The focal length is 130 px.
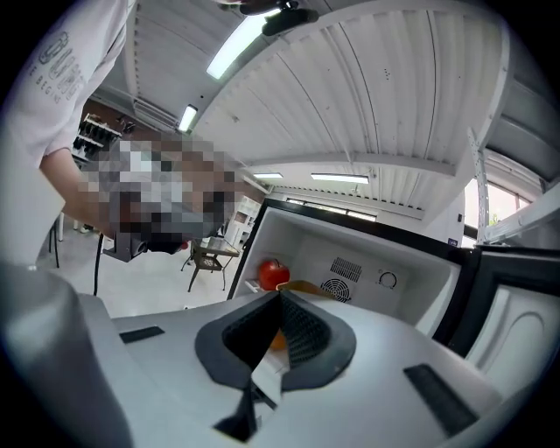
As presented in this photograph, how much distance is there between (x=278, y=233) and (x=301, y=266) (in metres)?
0.162

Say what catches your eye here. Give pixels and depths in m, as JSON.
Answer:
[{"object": "apple", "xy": [273, 273], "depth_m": 0.307}]

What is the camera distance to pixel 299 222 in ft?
1.001

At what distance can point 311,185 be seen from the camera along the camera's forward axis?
398.2 cm

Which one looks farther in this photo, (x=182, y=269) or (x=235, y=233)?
(x=235, y=233)

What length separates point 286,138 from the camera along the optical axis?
7.680 ft

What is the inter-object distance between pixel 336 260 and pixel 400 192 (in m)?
3.212

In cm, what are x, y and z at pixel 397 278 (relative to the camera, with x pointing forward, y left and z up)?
(26.2, -30.0, -14.2)

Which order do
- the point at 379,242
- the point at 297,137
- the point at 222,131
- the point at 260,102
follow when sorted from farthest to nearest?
the point at 222,131 > the point at 297,137 > the point at 260,102 > the point at 379,242

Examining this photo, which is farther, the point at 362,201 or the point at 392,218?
the point at 362,201

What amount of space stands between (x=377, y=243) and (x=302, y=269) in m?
0.300

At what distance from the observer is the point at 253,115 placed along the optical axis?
1.980 metres

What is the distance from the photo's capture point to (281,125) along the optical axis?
2015mm

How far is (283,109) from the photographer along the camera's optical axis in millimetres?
1670

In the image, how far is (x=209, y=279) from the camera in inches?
72.13

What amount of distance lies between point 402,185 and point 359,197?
139.7cm

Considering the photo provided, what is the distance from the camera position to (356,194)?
3378 millimetres

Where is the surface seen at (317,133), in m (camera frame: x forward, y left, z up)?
(1.923, -0.601, 1.505)
